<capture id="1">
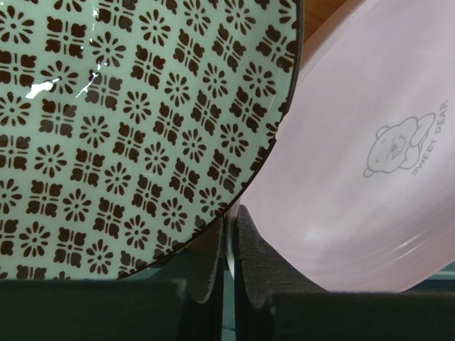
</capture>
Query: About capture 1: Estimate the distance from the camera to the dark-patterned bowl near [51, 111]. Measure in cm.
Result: 11.6 centimetres
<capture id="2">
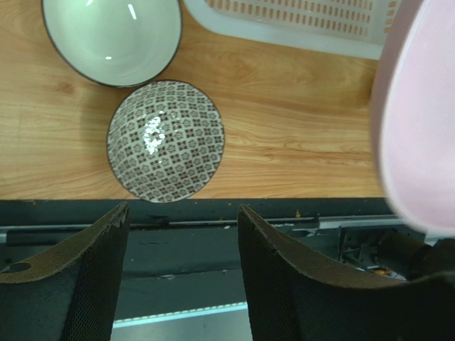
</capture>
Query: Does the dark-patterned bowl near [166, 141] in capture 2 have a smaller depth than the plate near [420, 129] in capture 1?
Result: no
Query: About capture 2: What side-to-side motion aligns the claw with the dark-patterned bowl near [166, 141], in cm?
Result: left: 1.8 centimetres
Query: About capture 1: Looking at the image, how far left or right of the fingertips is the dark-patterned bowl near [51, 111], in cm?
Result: left: 5.6 centimetres
